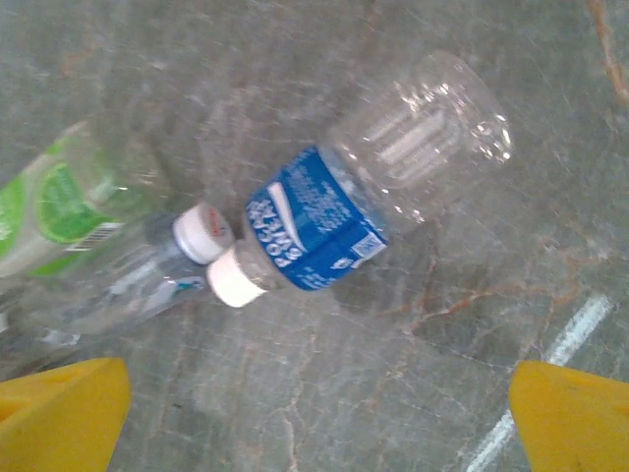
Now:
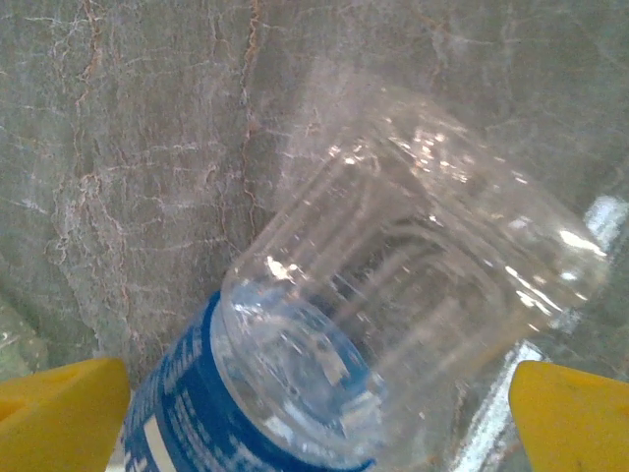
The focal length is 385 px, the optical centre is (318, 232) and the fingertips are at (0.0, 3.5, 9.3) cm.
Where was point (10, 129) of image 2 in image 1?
[202, 54]
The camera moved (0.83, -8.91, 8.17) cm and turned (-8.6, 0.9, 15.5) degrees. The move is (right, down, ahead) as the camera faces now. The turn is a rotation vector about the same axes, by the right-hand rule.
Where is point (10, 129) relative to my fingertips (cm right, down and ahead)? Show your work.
In image 1: (202, 54)
Lens distortion: small
Corrected for the turn = (202, 54) rotated by (8.6, -0.9, -15.5) degrees = (130, 21)
Shift in x = 130 - 10 = 120 px
Pixels from centre = 130 - 318 = -188 px
Depth = (focal length × move right - pixels from centre × move ahead) / shift = (385 × 0.83 - (-188) × 8.17) / 120 = (319.55 - (-1535.96)) / 120 = 1855.51 / 120 = 15.5 cm
Right of the camera ≈ -12.6 cm
Down from the camera ≈ -4.2 cm
From the fingertips = (right, down, depth) - fingertips = (-12.6, -4.2, 15.5) - (0.0, 3.5, 9.3) = (-12.6, -7.7, 6.2) cm
Between the fingers? no
